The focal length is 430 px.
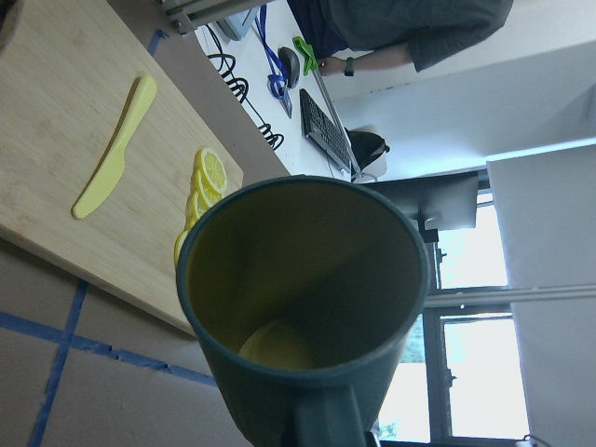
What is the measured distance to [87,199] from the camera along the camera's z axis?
34.9cm

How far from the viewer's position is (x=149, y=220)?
0.419 meters

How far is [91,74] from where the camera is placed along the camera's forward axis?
37.1 centimetres

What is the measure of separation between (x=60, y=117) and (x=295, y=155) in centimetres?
86.5

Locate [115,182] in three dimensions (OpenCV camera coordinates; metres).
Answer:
(-0.160, -0.038, 0.379)

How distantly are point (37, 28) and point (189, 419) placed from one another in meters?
0.391

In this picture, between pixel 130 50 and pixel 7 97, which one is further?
pixel 130 50

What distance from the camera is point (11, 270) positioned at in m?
0.301

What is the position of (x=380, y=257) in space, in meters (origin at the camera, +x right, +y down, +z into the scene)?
(0.030, 0.012, 0.159)

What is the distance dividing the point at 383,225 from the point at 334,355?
69mm

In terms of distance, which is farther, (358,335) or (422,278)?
(358,335)

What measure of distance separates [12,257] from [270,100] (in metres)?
0.826

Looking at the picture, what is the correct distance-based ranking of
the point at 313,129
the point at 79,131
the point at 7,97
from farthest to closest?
the point at 313,129 > the point at 79,131 > the point at 7,97

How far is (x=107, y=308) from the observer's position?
377 mm

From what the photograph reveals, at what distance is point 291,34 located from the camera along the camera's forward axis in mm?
1276

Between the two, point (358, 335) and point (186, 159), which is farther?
point (186, 159)

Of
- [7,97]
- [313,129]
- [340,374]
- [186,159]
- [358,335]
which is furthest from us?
[313,129]

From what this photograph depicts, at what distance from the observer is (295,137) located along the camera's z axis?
1.198 meters

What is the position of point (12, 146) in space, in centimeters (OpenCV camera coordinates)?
(-19.6, -5.4, 29.6)

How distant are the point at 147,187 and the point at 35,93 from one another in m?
0.129

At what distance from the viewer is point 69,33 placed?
13.88 inches

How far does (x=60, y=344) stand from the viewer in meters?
0.329

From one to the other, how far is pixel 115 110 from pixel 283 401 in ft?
1.175
